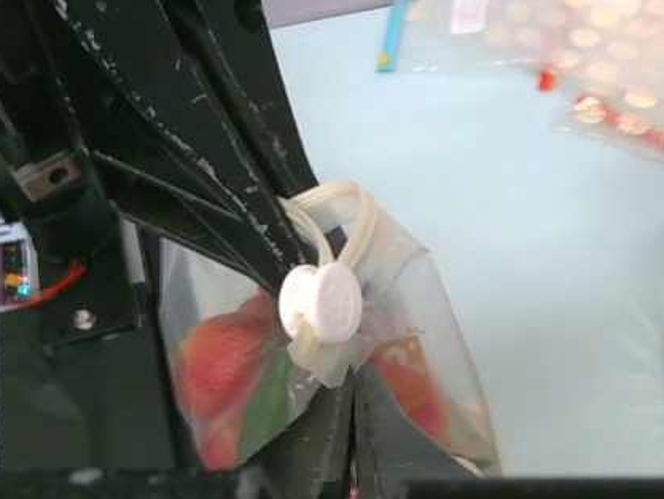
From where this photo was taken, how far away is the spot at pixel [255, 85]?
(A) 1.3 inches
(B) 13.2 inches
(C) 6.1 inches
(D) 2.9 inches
(C) 6.1 inches
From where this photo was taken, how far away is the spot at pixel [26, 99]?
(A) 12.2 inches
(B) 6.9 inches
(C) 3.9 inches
(B) 6.9 inches
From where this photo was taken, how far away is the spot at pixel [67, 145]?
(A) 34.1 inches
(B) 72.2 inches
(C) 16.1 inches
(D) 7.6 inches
(D) 7.6 inches
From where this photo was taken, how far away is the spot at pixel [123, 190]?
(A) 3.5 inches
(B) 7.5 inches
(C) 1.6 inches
(B) 7.5 inches
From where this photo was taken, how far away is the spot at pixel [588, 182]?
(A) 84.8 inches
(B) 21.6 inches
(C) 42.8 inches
(B) 21.6 inches
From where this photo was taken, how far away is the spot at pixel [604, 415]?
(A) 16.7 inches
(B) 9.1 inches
(A) 16.7 inches
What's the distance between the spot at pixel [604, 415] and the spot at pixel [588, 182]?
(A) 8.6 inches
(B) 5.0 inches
(A) 8.6 inches
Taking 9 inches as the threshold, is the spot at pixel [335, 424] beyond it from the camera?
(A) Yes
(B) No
(B) No
